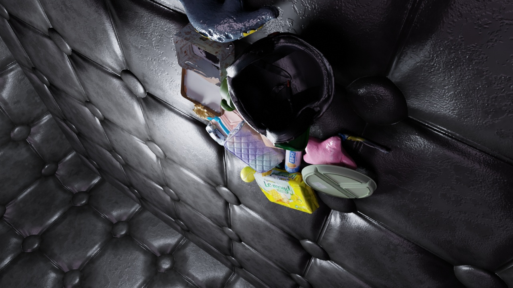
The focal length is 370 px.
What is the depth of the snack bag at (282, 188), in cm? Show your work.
Endpoints: (254, 177), (316, 195)
Actual size: about 23.4 cm
Apparent size = sqrt((316 - 254)^2 + (195 - 177)^2) = 65 px
Distance = focal length * actual size / apparent size = 370 * 23.4 / 65 = 133.2 cm
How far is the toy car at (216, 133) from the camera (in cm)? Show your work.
Endpoints: (207, 125), (224, 142)
Actual size: about 9.4 cm
Apparent size = sqrt((224 - 207)^2 + (142 - 125)^2) = 24 px
Distance = focal length * actual size / apparent size = 370 * 9.4 / 24 = 144.9 cm
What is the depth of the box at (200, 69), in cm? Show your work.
Endpoints: (188, 23), (219, 115)
Actual size: about 30.7 cm
Apparent size = sqrt((219 - 188)^2 + (115 - 23)^2) = 97 px
Distance = focal length * actual size / apparent size = 370 * 30.7 / 97 = 117.1 cm
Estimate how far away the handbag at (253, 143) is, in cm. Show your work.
Endpoints: (230, 131), (277, 165)
Actual size: about 19.8 cm
Apparent size = sqrt((277 - 230)^2 + (165 - 131)^2) = 58 px
Distance = focal length * actual size / apparent size = 370 * 19.8 / 58 = 126.3 cm
